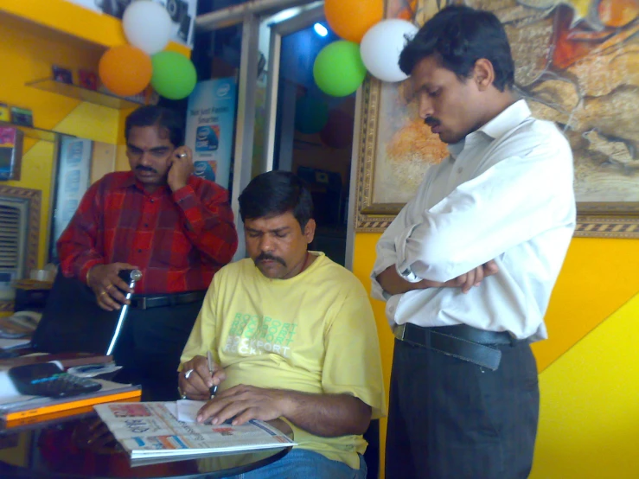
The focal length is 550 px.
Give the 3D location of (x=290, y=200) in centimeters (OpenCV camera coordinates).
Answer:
(-9, -12, 166)

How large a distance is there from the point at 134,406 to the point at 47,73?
2532 millimetres

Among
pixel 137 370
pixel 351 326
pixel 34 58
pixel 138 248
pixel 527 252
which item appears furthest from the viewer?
pixel 34 58

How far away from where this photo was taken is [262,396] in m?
1.26

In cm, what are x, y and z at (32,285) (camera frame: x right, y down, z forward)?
(-149, 24, 286)

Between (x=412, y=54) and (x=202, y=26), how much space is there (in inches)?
89.3

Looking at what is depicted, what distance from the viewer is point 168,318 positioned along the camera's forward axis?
2.04 metres

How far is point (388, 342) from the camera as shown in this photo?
84.4 inches

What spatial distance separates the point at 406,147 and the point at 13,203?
2.14 meters

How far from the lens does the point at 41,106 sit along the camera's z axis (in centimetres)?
309

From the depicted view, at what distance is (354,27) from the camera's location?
2.16 m

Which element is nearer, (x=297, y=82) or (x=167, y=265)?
(x=167, y=265)

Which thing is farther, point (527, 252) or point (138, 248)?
point (138, 248)

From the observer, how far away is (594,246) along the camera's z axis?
1.68 m

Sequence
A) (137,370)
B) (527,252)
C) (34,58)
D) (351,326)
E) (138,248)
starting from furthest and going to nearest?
(34,58)
(138,248)
(137,370)
(351,326)
(527,252)

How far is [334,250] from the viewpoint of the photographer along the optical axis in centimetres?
268

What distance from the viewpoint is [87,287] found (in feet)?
6.66

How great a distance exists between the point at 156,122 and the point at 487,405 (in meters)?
1.73

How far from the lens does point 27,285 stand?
2.86 metres

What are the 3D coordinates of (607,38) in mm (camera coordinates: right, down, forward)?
(881, -615, 1683)

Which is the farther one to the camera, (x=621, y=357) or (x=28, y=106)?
(x=28, y=106)

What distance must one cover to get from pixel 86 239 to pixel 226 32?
160 centimetres

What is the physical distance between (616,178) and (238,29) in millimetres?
2293
